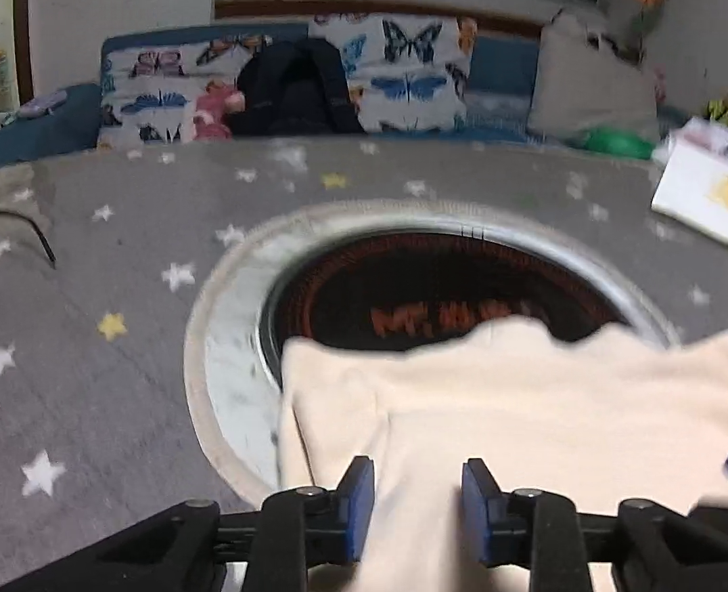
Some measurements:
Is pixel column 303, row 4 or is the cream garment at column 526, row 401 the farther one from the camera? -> Pixel column 303, row 4
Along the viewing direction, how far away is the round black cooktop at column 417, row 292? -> 12.8 inches
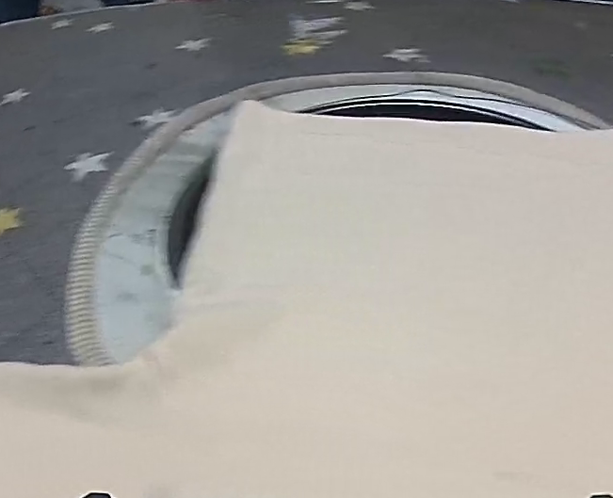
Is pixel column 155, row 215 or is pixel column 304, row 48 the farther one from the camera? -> Pixel column 304, row 48
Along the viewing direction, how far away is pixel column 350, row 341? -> 10.2 inches
